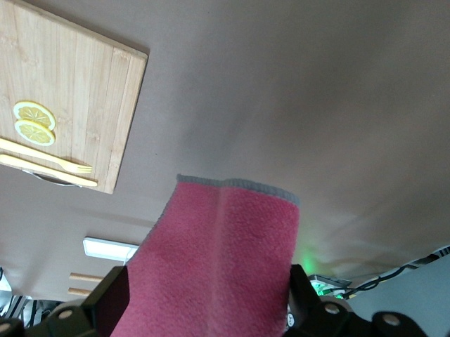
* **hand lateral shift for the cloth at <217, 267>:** Right by 0.6 cm.
